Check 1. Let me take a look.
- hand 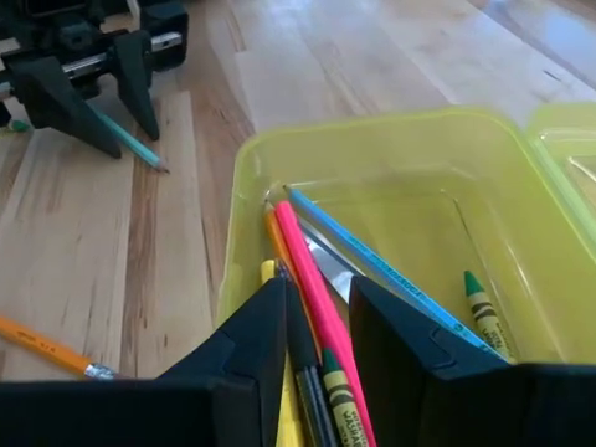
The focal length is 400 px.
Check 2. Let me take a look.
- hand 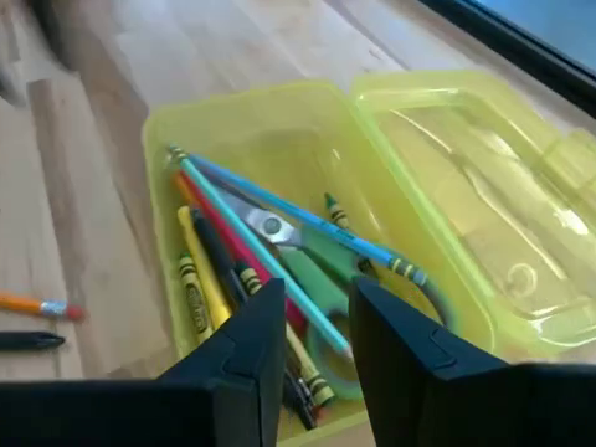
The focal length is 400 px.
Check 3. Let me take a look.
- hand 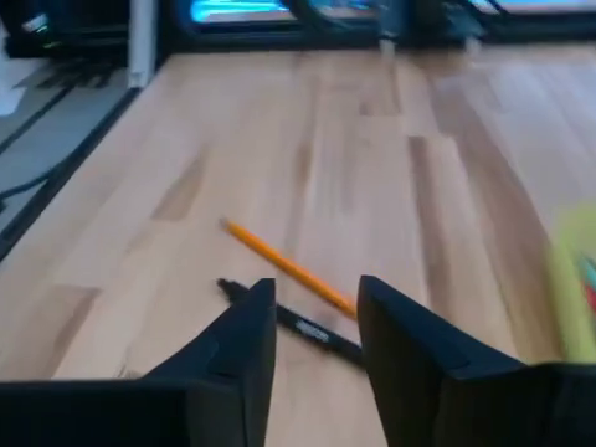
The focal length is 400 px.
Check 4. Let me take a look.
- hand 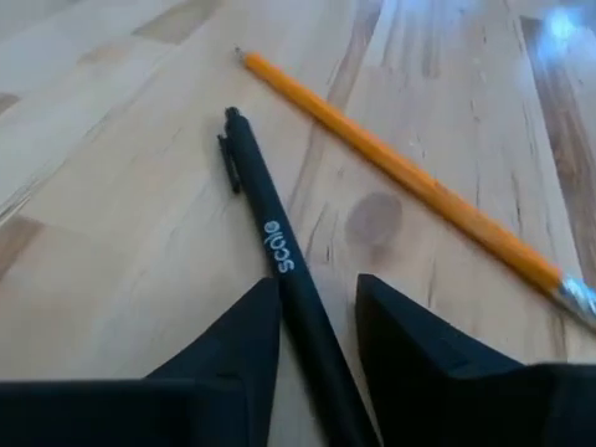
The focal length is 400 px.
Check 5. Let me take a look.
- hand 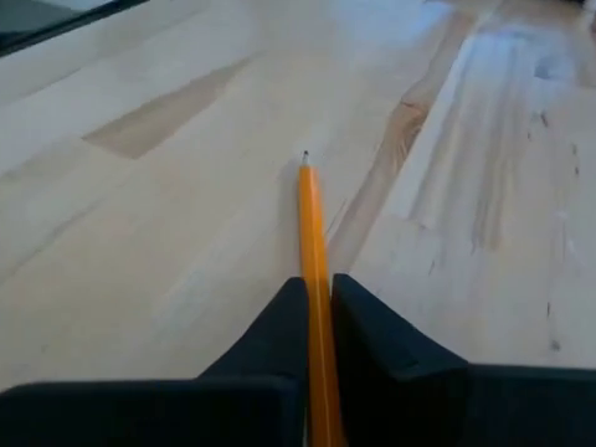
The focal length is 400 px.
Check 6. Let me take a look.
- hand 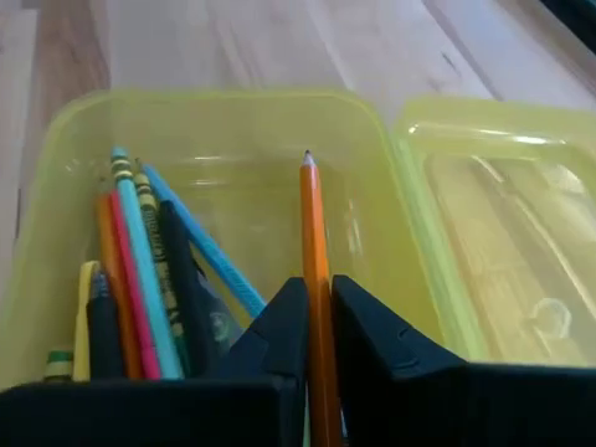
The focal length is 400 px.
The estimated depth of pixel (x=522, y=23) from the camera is 303 millimeters.
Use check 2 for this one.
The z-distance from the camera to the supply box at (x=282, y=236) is 238 millimeters.
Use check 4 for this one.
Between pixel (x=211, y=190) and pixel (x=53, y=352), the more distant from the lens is pixel (x=211, y=190).
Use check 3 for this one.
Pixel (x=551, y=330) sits 238 millimeters from the camera.
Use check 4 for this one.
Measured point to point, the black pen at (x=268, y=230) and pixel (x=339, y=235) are 16 millimeters apart.
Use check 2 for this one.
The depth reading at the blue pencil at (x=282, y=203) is 249 millimeters.
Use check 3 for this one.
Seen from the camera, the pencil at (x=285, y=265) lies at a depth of 278 millimeters.
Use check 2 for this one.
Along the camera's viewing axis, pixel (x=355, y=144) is 272 millimeters out.
